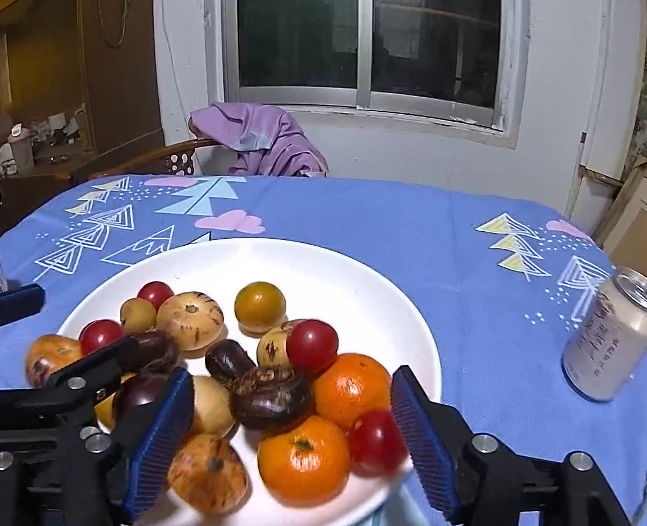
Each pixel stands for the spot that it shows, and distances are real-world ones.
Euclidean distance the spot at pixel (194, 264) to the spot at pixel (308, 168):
58.8 centimetres
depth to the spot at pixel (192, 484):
12.9 centimetres
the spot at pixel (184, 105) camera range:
125.9 centimetres
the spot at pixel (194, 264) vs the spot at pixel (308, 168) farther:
the spot at pixel (308, 168)
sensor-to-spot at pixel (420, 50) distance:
114.0 centimetres
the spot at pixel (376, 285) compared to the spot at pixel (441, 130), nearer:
the spot at pixel (376, 285)
